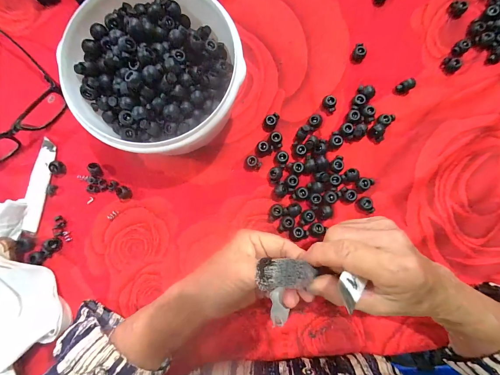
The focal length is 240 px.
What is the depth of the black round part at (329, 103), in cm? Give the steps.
Opposite edges: (329, 95), (329, 114)
Real size ≈ 2.3 cm
Apparent size = 114 - 95 = 19 px
Distance from the camera = focal length * real size / apparent size = 240 * 2.3 / 19 = 29.1 cm
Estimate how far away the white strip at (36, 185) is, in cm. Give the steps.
Opposite edges: (50, 140), (27, 231)
Real size ≈ 10.9 cm
Apparent size = sqrt((50 - 27)^2 + (231 - 140)^2) = 94 px
Distance from the camera = focal length * real size / apparent size = 240 * 10.9 / 94 = 27.8 cm
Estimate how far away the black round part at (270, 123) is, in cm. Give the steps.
Opposite edges: (270, 114), (270, 132)
Real size ≈ 2.1 cm
Apparent size = 132 - 114 = 18 px
Distance from the camera = focal length * real size / apparent size = 240 * 2.1 / 18 = 28.0 cm
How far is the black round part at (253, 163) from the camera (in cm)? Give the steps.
Opposite edges: (244, 163), (261, 163)
Real size ≈ 2.0 cm
Apparent size = 261 - 244 = 17 px
Distance from the camera = focal length * real size / apparent size = 240 * 2.0 / 17 = 28.2 cm
